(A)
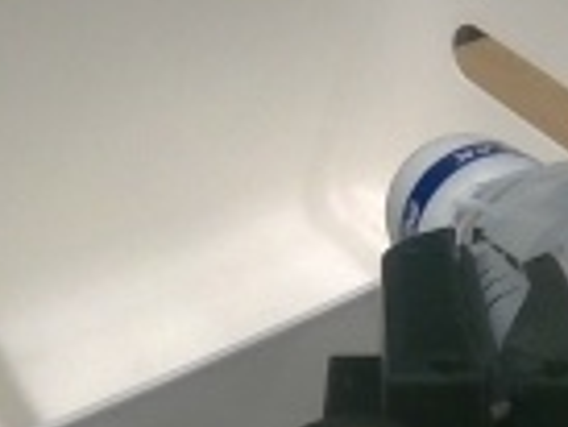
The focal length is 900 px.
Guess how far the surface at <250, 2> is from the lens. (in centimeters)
36.8cm

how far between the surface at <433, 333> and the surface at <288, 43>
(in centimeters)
31.5cm

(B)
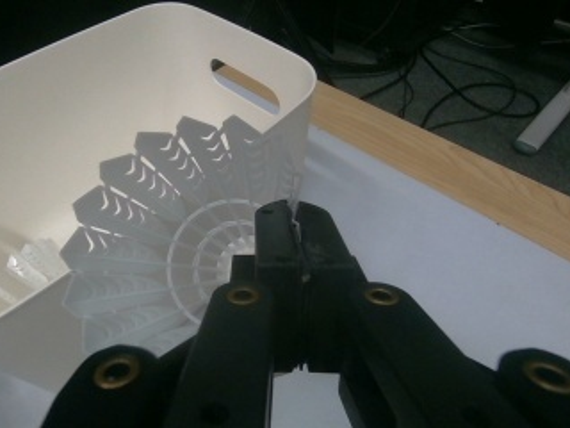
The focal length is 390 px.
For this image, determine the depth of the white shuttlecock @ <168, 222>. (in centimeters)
15.6cm

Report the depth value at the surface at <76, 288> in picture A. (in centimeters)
39.0cm

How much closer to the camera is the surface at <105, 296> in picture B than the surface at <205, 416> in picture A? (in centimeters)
5.2cm

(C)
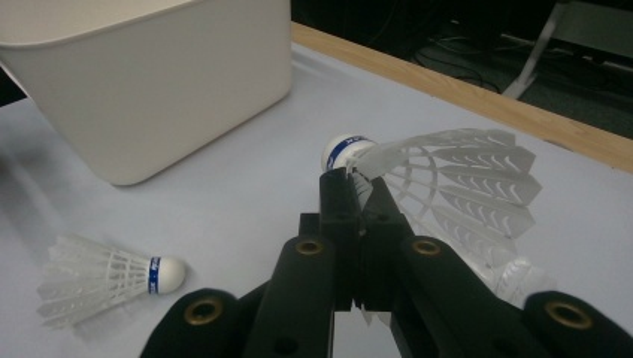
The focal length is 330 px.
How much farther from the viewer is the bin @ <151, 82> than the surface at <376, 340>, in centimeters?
3.8cm

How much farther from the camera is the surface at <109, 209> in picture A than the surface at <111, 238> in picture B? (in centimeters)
23.9cm

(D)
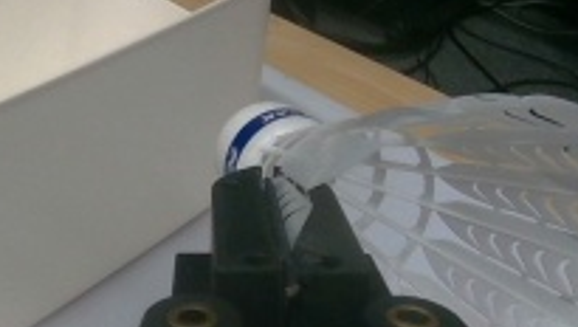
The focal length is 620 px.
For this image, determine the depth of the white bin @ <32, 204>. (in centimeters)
24.2cm

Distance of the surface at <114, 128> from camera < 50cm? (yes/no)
yes

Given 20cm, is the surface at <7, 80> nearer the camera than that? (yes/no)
no

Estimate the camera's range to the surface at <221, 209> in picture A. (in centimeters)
41.7cm

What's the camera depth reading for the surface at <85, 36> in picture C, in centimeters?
21.0cm

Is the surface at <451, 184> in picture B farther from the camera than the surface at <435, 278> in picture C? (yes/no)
yes

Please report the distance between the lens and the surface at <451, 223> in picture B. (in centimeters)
36.4cm

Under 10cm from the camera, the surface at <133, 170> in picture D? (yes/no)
no

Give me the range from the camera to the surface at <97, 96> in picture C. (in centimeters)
23.8cm

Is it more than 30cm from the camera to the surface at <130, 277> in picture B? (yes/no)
no

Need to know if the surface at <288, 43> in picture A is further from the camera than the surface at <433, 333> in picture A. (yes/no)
yes

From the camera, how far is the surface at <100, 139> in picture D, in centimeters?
25.3cm

